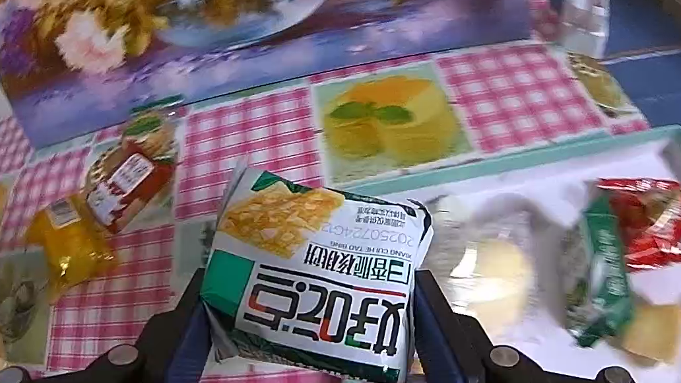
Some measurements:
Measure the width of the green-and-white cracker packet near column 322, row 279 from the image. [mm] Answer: 57 mm
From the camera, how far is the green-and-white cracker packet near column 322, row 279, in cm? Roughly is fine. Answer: 11 cm
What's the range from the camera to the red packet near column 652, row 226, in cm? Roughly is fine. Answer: 18 cm
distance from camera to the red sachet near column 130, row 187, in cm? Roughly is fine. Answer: 32 cm
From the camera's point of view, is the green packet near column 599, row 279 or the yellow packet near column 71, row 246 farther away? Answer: the yellow packet
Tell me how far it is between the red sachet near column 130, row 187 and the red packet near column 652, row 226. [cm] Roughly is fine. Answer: 39 cm
